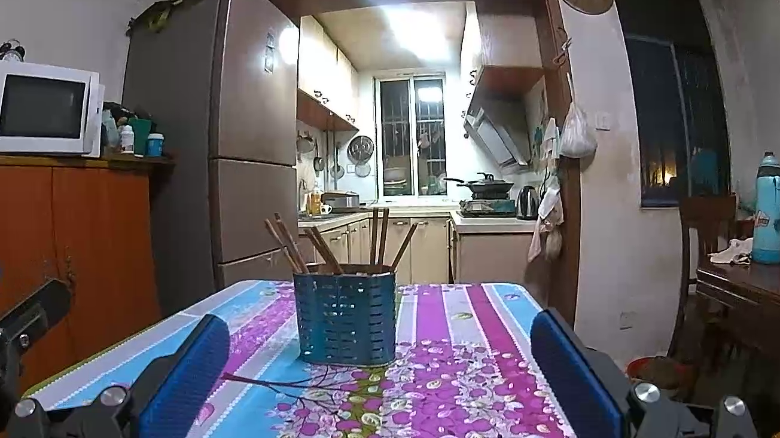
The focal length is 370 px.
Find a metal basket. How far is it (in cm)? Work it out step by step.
Location: (343, 315)
Opposite edges: (296, 315), (394, 315)
Size in pixels = 394 - 296 = 98 px
Real size ≈ 14.1 cm
Distance from the camera = focal length × real size / size in pixels = 370 × 14.1 / 98 = 53.2 cm
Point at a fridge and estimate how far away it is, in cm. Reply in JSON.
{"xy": [214, 80], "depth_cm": 109.2}
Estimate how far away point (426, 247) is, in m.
3.39
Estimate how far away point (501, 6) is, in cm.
178.4
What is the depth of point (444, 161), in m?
3.93
